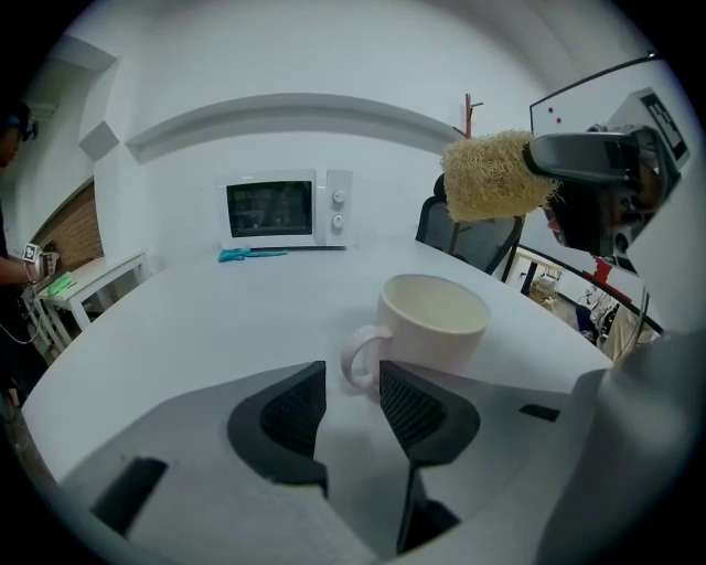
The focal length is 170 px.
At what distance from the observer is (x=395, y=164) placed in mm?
854

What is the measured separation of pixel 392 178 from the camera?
884 mm

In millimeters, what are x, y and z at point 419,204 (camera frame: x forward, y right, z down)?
(979, 434, -498)

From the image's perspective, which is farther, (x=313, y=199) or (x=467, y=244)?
(x=467, y=244)

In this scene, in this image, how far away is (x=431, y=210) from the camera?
0.796m

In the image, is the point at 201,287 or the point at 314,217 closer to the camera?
the point at 201,287

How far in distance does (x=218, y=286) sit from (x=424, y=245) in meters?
0.783

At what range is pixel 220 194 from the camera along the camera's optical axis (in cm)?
39.7

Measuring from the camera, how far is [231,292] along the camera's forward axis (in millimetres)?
272

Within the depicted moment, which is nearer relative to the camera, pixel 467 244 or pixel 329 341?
pixel 329 341

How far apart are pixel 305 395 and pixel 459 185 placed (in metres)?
0.162

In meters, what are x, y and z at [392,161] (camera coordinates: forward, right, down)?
(0.844, 0.233, -0.707)

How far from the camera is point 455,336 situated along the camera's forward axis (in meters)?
0.083

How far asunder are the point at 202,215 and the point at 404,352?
1208 mm

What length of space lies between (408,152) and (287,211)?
86.0cm

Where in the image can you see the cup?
(436, 320)

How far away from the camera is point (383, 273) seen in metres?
0.397

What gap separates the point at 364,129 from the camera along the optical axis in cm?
74.4
